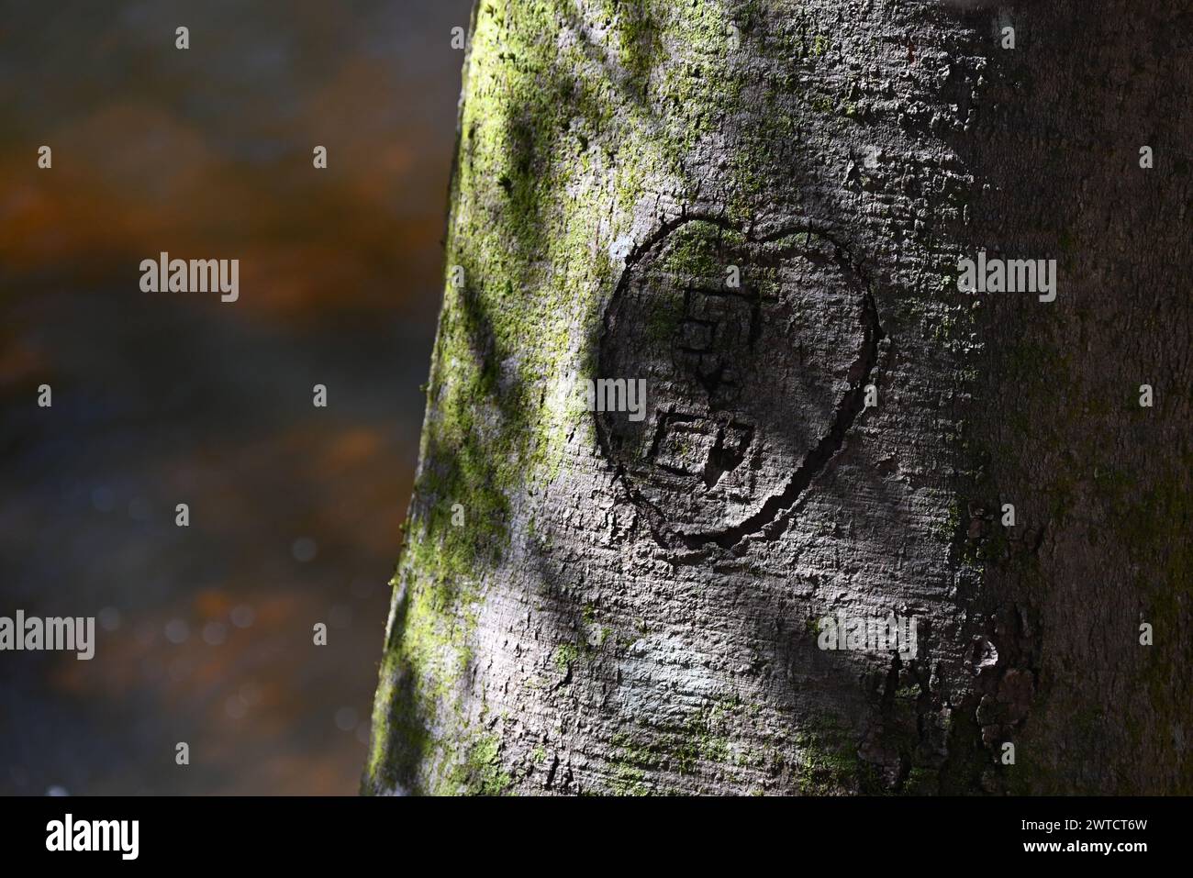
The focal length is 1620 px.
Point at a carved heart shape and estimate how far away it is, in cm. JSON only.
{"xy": [732, 374], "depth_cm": 79.9}
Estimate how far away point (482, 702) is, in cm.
85.4
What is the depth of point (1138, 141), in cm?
78.8
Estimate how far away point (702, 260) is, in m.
0.805
